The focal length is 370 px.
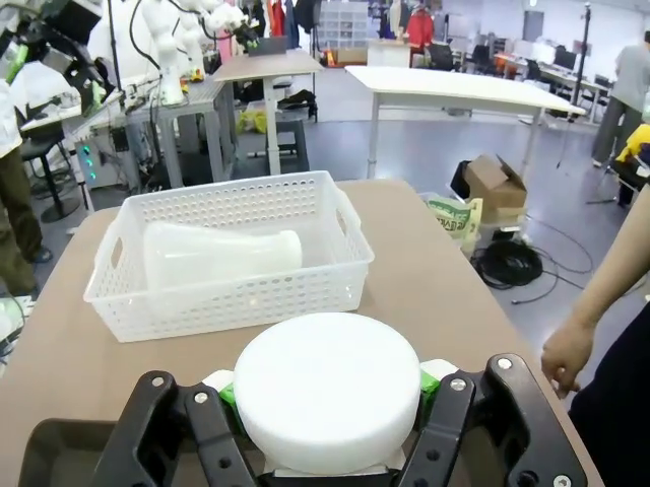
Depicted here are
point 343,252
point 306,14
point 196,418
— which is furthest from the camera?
point 306,14

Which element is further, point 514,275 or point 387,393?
point 514,275

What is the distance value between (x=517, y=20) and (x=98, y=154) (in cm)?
566.7

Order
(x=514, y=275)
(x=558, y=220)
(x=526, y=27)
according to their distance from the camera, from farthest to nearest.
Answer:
(x=526, y=27)
(x=558, y=220)
(x=514, y=275)

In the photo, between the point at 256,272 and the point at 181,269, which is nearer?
the point at 181,269

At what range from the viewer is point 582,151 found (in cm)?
338.7

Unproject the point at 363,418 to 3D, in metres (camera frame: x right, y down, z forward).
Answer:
(0.009, 0.041, 0.084)

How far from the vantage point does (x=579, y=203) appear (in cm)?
236.9

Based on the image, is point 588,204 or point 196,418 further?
point 588,204

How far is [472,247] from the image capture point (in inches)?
66.96

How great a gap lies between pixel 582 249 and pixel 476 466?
87.37 inches

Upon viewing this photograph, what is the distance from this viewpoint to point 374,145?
189.5 centimetres

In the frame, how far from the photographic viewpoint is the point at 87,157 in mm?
2045

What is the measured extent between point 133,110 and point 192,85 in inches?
19.56

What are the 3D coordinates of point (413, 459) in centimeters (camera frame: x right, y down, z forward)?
(2.0, 4.8, 7.4)

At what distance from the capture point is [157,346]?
0.35 metres

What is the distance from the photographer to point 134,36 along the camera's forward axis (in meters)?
2.05

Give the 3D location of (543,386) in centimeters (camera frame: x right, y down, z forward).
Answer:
(21.4, 13.3, 30.1)

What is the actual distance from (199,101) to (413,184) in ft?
4.96

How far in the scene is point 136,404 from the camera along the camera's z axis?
0.300 feet

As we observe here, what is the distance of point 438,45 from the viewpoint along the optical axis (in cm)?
428.0

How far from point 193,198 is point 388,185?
1.110 feet

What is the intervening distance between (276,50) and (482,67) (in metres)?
3.56
